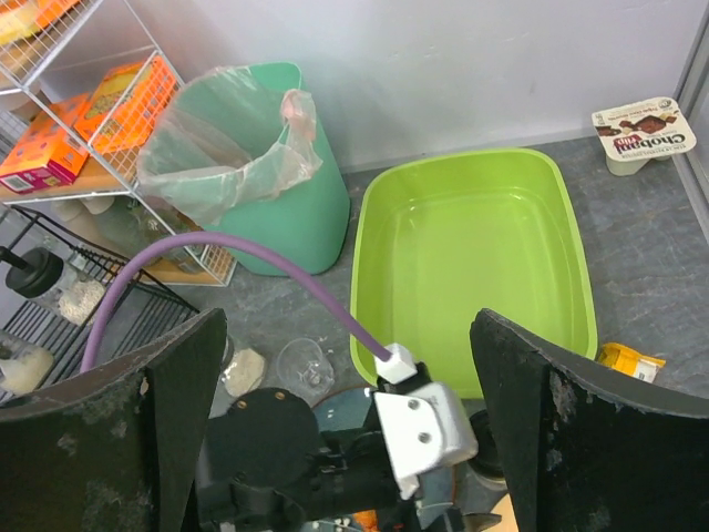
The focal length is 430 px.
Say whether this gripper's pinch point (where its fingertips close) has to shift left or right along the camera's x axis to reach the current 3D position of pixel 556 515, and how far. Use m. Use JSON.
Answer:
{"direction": "right", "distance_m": 0.045}

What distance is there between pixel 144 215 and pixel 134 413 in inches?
25.67

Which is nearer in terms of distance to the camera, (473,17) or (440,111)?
(473,17)

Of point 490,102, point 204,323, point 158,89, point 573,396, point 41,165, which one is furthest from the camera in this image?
point 490,102

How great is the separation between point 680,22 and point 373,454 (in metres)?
0.67

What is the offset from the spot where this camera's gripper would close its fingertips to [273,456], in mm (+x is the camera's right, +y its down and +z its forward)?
(-40, 82, 78)

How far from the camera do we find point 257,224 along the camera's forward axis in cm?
57.7

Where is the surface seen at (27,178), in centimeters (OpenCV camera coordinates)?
(-44.9, -12.1, 59.1)

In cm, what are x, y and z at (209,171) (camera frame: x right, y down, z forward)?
(-16.6, -11.1, 50.4)

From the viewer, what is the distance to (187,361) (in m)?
0.12

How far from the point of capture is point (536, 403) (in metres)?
0.10

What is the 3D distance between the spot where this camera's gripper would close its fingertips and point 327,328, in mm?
505

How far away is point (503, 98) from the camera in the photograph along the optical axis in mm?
690

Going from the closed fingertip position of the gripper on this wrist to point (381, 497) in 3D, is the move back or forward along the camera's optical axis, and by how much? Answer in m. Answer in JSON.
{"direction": "forward", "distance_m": 0.144}

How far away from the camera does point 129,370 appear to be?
0.303ft

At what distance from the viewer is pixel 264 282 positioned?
733 mm

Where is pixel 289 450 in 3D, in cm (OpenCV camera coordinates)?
(-3.4, 9.8, 23.0)

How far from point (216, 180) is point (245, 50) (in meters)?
0.29

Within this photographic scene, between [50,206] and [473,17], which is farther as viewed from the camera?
[50,206]

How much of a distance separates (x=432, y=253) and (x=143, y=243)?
1.676 ft

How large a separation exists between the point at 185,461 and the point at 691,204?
0.70m

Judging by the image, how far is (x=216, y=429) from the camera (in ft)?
0.75

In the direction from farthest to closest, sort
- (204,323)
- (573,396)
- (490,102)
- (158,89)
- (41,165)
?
1. (490,102)
2. (158,89)
3. (41,165)
4. (204,323)
5. (573,396)

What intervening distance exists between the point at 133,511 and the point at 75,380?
1.15 inches

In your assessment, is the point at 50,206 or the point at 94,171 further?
the point at 50,206

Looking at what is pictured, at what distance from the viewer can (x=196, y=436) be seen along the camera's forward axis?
0.12m

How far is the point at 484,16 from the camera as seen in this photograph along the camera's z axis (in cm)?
58.7
